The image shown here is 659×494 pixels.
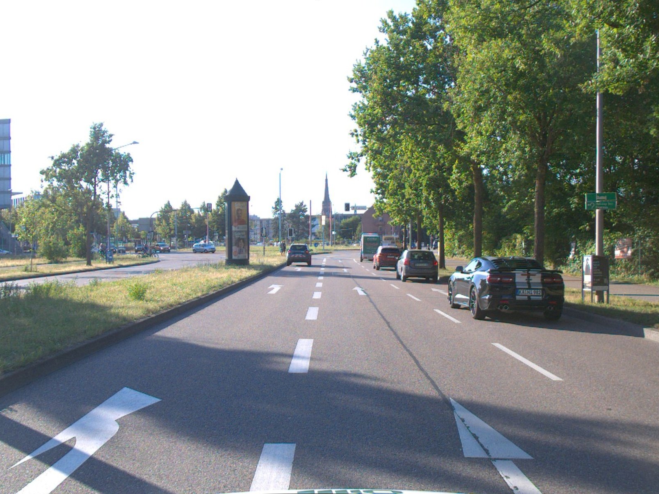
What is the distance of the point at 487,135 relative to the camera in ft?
83.0

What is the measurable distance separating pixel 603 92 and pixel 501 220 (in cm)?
3868

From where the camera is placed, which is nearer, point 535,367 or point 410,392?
point 410,392

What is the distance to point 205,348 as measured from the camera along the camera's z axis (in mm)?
10034

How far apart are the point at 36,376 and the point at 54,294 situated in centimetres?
987

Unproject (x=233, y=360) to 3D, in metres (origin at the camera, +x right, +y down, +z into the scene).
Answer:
(-1.30, 1.46, 8.94)

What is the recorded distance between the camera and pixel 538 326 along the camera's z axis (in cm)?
1329

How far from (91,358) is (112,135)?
48224mm

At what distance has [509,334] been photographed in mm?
12195

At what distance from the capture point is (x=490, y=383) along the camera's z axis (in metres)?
7.60

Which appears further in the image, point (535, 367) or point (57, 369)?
point (535, 367)

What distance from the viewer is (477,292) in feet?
47.8

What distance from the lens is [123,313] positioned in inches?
470

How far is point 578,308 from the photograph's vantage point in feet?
51.4

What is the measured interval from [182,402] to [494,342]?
610 cm

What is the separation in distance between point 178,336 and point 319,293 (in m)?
10.6

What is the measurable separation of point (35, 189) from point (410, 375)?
3984cm

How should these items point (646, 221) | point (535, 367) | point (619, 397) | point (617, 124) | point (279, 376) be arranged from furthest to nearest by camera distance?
point (646, 221), point (617, 124), point (535, 367), point (279, 376), point (619, 397)

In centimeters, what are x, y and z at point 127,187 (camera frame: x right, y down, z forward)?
(-1646, -459, 5383)

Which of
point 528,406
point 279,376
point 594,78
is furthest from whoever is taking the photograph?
point 594,78

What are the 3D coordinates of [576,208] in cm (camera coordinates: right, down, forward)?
(1253, -187, 3410)

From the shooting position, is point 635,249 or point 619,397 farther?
point 635,249

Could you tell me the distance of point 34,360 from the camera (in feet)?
25.2
